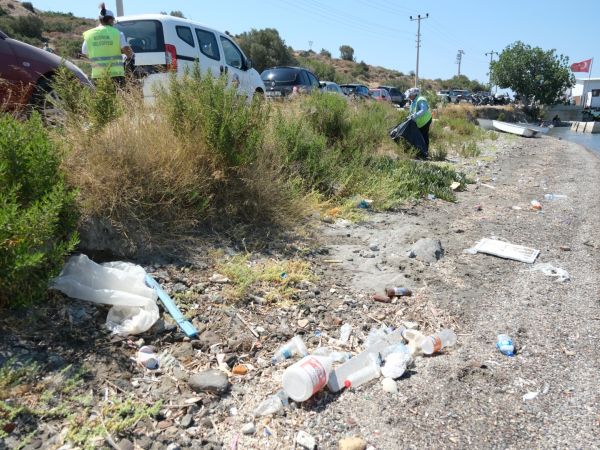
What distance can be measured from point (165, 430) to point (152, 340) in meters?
0.71

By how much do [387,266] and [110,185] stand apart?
2.36 m

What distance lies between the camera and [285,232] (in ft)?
15.2

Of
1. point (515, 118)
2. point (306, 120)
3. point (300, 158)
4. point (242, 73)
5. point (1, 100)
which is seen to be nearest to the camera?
point (1, 100)

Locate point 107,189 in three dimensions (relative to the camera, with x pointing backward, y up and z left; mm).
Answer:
(-3551, 257, 1394)

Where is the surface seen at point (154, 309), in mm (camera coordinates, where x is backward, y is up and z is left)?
(-2904, -499, 860)

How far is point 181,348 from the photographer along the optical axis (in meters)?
2.78

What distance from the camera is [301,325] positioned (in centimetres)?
324

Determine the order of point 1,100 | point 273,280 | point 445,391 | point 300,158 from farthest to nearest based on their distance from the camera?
point 300,158, point 1,100, point 273,280, point 445,391

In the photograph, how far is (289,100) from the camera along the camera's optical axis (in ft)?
29.0

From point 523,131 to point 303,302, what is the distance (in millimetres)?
22636

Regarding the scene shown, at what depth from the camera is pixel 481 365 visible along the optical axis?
2.89 meters

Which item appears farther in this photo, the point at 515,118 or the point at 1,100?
the point at 515,118

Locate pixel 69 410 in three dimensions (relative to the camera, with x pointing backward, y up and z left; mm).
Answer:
(-2129, -807, 1003)

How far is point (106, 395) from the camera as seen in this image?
7.52 ft

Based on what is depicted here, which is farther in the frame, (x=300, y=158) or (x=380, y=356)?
(x=300, y=158)

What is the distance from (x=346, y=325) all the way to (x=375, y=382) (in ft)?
2.03

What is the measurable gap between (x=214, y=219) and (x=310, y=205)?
1395mm

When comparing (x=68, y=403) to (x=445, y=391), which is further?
(x=445, y=391)

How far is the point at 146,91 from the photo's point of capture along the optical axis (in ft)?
18.0

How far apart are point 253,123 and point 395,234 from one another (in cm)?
187

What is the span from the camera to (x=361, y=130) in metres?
9.06

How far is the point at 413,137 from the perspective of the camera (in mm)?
10444
